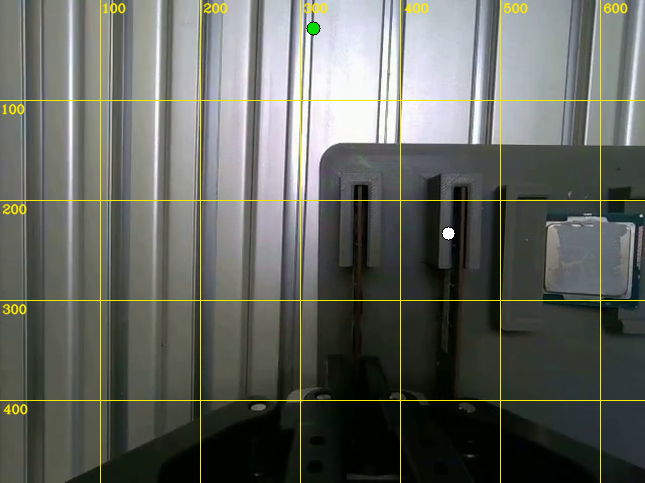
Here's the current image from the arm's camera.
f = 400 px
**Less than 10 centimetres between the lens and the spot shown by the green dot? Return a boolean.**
false

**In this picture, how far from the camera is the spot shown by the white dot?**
Roughly 14.4 centimetres from the viewpoint.

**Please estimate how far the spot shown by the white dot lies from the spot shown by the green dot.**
About 10.4 centimetres apart.

